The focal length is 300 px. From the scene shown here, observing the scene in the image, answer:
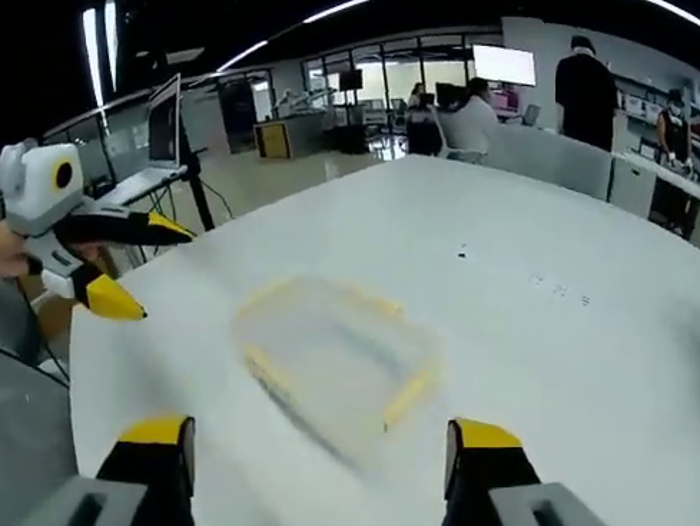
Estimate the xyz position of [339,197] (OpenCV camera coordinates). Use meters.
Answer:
(-0.023, -0.162, 0.735)

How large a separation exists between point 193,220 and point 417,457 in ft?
9.67

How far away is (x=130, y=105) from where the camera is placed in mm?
3768

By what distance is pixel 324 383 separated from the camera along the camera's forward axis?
275 millimetres

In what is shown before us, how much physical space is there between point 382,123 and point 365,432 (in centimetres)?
508.5

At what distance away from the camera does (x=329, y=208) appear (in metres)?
0.67

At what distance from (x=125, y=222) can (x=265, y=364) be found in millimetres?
206

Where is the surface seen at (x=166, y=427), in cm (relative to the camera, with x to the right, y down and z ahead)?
(-6.1, 5.6, 7.7)

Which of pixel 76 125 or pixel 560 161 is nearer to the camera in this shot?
pixel 560 161

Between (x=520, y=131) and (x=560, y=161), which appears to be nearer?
(x=560, y=161)

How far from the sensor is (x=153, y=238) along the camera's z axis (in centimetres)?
24.9

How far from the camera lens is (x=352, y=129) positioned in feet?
14.71

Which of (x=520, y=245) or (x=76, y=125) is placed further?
(x=76, y=125)

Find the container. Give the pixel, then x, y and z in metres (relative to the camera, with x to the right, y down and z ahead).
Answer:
[337, 353], at (-0.013, 0.095, 0.307)

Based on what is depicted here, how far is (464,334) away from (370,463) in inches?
6.90

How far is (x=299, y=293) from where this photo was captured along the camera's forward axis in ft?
1.33

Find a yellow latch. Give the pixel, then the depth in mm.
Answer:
(408, 399), 252 mm

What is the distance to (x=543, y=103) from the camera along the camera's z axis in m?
2.98

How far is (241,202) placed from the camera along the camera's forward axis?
292.6cm
